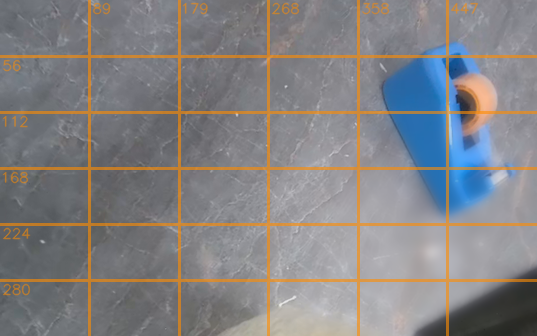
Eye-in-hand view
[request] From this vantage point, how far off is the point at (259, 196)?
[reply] 261 mm
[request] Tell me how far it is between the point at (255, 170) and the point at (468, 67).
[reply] 185 mm
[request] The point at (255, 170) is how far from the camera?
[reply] 266 mm
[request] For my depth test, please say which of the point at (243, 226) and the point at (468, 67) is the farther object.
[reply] the point at (468, 67)
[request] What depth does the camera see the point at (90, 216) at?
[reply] 220 mm
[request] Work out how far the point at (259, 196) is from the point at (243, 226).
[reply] 22 mm
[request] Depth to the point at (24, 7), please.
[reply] 245 mm
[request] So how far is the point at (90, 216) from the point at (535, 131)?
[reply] 420 mm
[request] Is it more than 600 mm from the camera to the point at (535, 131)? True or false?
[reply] false
